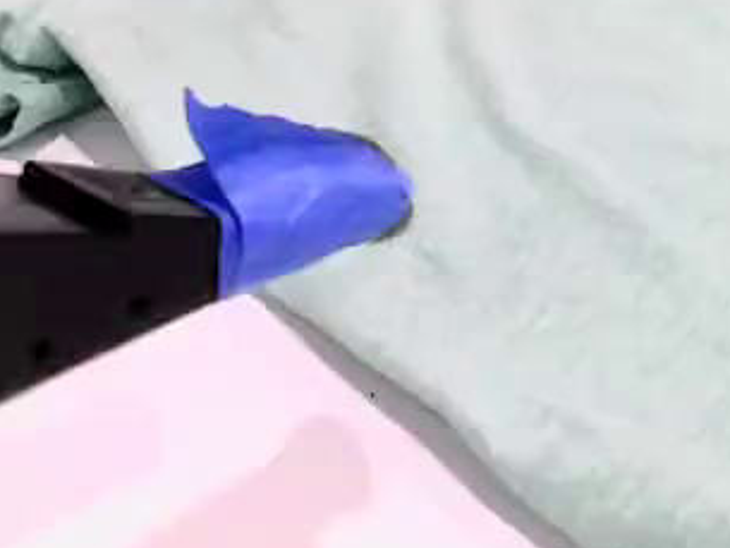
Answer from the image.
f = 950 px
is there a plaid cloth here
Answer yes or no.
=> No
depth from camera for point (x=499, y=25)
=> 34.1 cm
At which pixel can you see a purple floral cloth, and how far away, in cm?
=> I can't answer that: there isn't a purple floral cloth in the photo.
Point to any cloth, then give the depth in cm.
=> (x=695, y=175), 27.7 cm
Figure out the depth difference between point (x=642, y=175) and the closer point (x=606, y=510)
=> 6.8 cm
